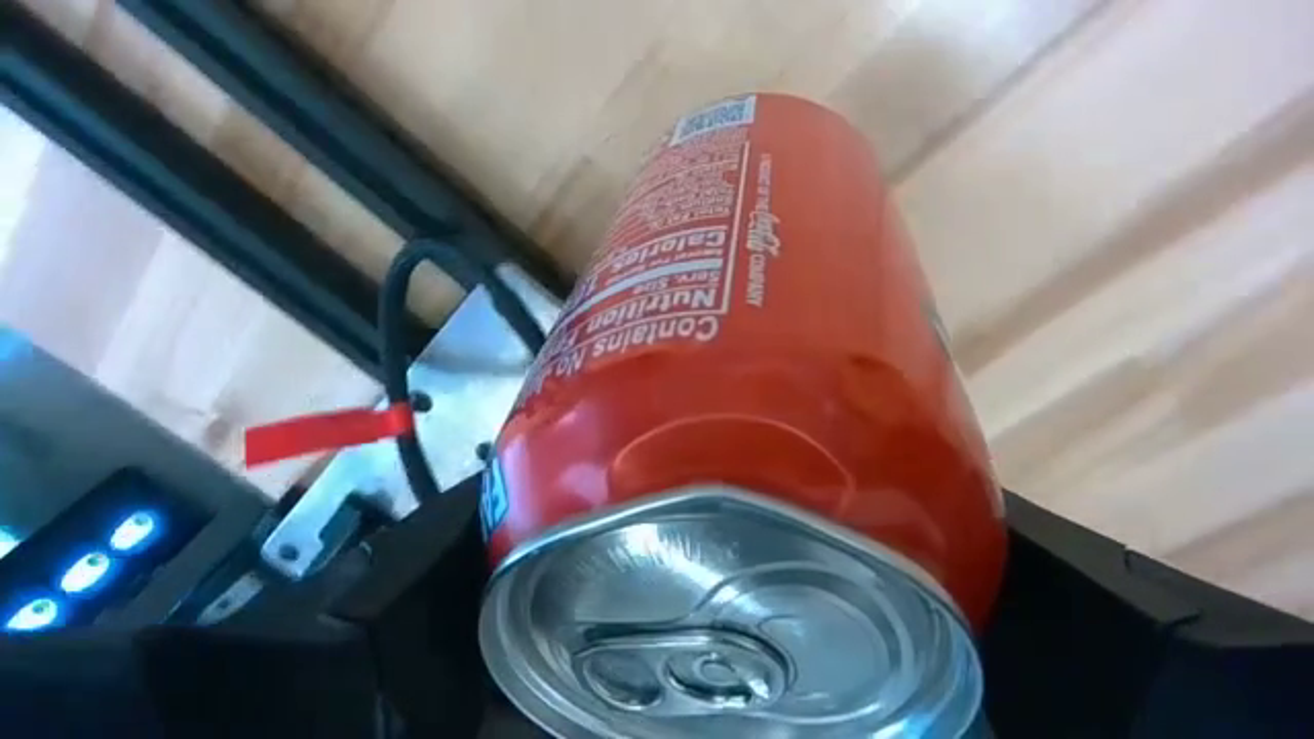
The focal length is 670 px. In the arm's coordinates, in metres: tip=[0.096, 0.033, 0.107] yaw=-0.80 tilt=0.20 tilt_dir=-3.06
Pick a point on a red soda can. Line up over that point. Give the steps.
Red soda can: at (746, 503)
Going straight down, the gripper lands at: (744, 253)
Offset right in the image ≈ 0.002 m
Offset up in the image ≈ 0.030 m, ignoring height (the point only appears below the landing spot because of the viewpoint)
Image right, in the arm's axes = (cos(yaw), sin(yaw)) = (cos(-0.80), sin(-0.80)) = (0.697, -0.717)
Image up, in the arm's axes = (-sin(yaw), cos(yaw)) = (0.717, 0.697)
Move = offset right × image right + offset up × image up = 0.002 × (0.697, -0.717) + 0.030 × (0.717, 0.697) = (0.023, 0.019) m
New position = tip + move = (0.096, 0.033) + (0.023, 0.019) = (0.119, 0.052) m
Distance to move = √(0.023² + 0.019²) = 0.030 m
Lined up to begin with (within 0.02 m)? 0.030 ≥ 0.02, so no
